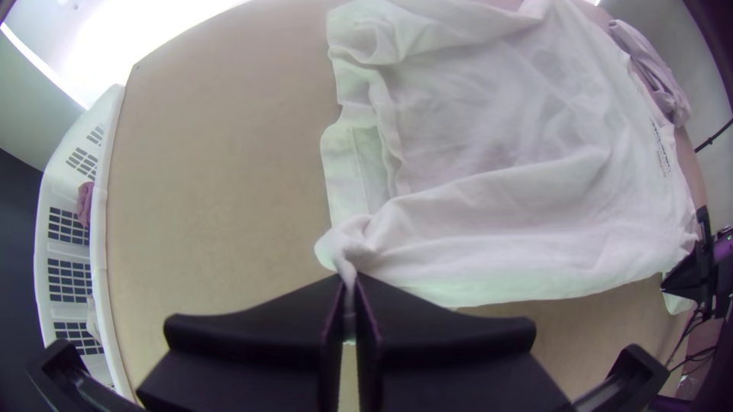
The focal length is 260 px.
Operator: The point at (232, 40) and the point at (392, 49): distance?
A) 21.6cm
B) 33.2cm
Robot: A
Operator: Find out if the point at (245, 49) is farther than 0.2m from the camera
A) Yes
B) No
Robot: A
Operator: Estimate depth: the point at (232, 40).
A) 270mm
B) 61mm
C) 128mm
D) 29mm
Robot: A
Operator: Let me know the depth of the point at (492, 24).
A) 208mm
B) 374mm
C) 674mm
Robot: A
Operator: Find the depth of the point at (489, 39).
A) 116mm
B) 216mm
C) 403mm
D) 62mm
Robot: B
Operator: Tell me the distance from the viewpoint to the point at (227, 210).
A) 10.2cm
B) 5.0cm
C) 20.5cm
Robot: C
